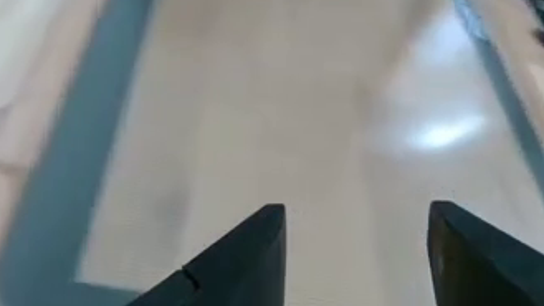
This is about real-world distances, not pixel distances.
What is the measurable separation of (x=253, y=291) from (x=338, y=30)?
0.30 metres

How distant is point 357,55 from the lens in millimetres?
347

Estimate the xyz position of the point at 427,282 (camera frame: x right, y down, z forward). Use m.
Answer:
(0.071, 0.059, 0.241)

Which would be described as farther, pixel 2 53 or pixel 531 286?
pixel 2 53

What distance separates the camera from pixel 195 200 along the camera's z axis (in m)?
0.23

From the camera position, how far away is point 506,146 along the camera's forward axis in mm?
340

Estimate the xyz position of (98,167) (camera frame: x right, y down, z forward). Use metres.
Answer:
(-0.069, 0.006, 0.219)

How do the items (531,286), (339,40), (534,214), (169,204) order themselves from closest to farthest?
(531,286) < (169,204) < (534,214) < (339,40)

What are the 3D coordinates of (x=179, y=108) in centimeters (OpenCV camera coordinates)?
(-4.3, -2.1, 25.7)

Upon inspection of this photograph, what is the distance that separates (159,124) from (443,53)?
24.2cm

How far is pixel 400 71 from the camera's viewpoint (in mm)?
352

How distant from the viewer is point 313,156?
0.27 metres

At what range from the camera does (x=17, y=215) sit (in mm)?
195

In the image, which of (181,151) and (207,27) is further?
(207,27)

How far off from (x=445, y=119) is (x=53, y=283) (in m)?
0.24

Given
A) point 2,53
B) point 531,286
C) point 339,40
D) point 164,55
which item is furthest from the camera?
point 339,40

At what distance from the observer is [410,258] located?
246 millimetres

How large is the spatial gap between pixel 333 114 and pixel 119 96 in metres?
0.11

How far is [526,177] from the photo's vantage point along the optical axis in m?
0.32

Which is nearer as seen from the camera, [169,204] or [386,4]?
[169,204]

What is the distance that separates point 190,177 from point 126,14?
110 mm

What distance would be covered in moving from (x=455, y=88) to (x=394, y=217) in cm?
14.7

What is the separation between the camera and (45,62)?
0.25 m
